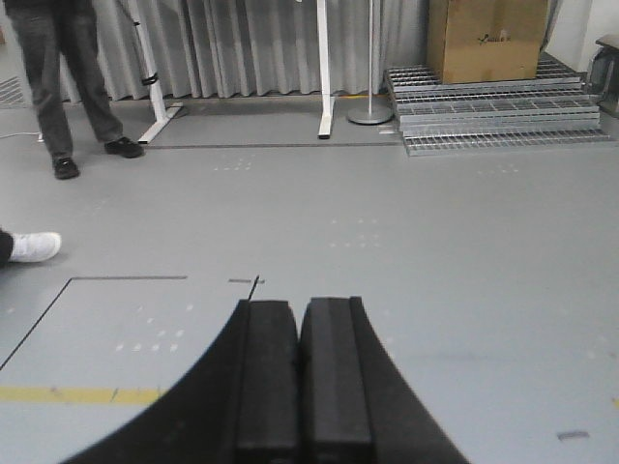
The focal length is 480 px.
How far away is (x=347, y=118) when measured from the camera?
2824mm

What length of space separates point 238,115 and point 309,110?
44.8 centimetres

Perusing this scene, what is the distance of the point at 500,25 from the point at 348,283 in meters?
1.68

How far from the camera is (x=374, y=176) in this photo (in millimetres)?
2163

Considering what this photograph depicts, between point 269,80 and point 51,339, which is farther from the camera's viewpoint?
point 269,80

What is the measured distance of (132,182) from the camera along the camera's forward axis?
7.546ft

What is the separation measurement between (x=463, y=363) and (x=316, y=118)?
1.92m

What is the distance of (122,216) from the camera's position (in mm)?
2016

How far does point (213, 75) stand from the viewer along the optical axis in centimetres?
323.1

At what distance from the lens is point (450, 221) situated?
1793 mm

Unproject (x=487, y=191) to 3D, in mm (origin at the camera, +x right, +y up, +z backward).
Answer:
(776, 78, -1962)

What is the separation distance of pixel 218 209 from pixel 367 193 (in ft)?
2.08

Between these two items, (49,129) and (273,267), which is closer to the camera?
(273,267)

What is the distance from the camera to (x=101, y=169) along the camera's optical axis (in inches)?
96.80

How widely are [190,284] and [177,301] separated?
0.266 feet

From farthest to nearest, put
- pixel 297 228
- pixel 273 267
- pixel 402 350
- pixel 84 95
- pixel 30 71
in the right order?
1. pixel 84 95
2. pixel 30 71
3. pixel 297 228
4. pixel 273 267
5. pixel 402 350

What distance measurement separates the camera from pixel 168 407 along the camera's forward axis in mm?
98

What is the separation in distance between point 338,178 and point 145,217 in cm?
85.3

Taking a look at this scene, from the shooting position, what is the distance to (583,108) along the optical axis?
2.34m

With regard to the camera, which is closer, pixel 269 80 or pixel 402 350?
pixel 402 350

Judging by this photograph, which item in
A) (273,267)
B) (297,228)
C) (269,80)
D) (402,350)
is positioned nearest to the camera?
(402,350)

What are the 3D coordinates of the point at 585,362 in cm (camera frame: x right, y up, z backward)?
(71.4, -37.6, -119.4)

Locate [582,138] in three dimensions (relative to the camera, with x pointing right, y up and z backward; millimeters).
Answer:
(1365, 347, -2309)
